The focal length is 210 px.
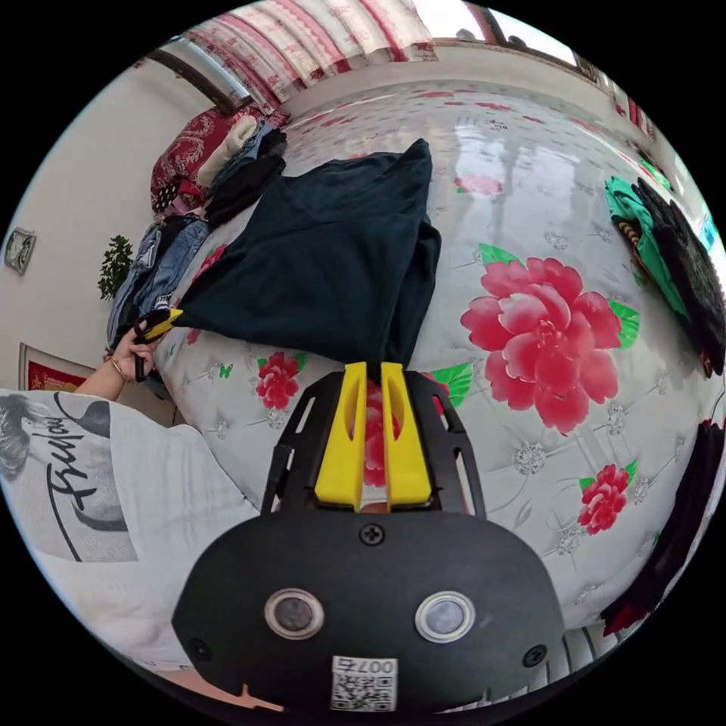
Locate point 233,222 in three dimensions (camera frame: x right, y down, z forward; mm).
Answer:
(-435, -487, 520)

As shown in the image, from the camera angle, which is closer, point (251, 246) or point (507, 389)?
point (507, 389)

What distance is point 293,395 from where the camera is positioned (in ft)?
0.861

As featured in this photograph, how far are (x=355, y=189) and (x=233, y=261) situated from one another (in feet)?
0.925

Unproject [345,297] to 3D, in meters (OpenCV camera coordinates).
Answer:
(-0.023, -0.089, 0.249)

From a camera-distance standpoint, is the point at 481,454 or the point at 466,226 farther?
the point at 466,226

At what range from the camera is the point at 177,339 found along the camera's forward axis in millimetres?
446

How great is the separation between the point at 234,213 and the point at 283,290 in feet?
1.908

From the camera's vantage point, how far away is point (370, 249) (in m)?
0.249

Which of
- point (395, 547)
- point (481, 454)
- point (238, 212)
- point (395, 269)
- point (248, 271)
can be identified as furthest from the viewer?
point (238, 212)

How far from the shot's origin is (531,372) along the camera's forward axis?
0.173m

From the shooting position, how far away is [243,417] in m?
0.285

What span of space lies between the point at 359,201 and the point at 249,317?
0.274 metres

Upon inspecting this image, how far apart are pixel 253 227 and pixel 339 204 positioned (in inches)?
9.00

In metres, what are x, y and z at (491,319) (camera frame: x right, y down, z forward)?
(0.136, -0.054, 0.199)

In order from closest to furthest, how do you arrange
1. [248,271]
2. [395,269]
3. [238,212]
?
[395,269], [248,271], [238,212]

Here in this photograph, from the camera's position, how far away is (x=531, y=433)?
0.529 ft

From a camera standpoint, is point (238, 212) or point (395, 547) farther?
point (238, 212)

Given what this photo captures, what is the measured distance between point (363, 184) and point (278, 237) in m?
0.193

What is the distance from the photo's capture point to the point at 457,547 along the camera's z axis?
0.039m

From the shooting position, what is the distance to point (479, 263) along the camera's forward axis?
0.217 metres

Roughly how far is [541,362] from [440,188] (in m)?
0.314

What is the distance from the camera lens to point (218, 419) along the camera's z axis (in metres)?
0.305
